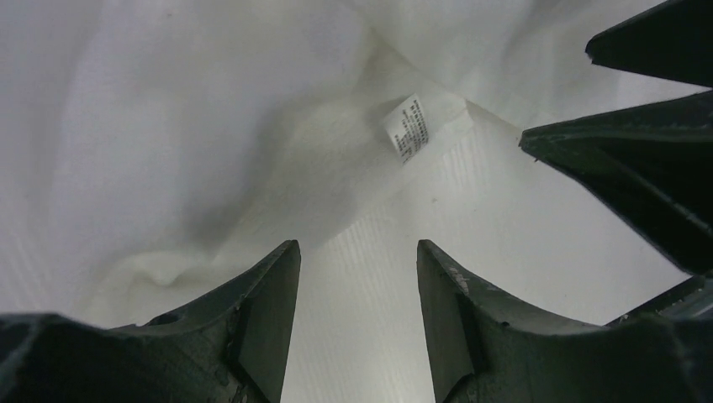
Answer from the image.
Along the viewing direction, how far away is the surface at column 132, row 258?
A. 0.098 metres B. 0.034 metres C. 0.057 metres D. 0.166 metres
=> D
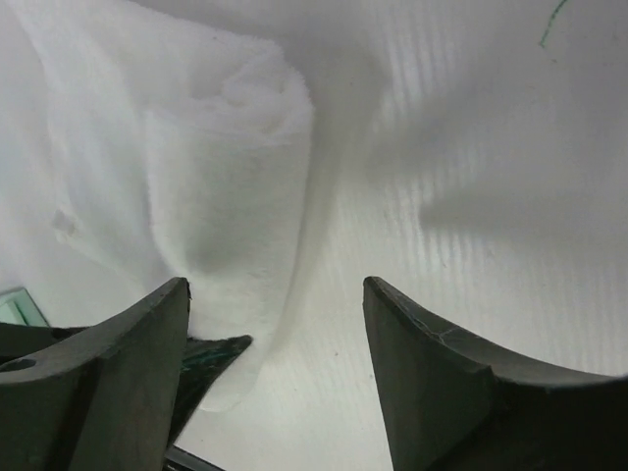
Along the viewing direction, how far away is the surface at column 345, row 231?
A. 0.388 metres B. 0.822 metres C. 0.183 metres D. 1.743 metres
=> C
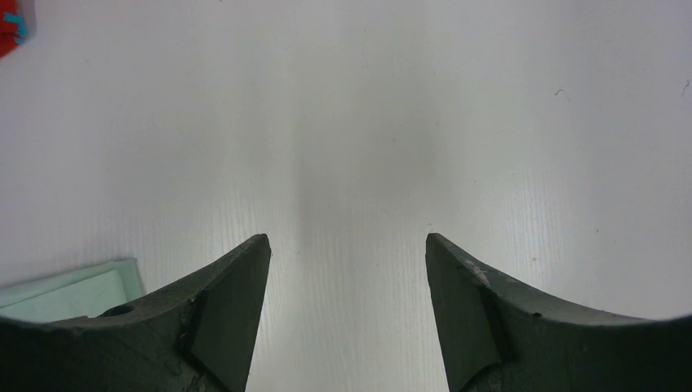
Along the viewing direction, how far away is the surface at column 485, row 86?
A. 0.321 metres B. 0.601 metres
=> A
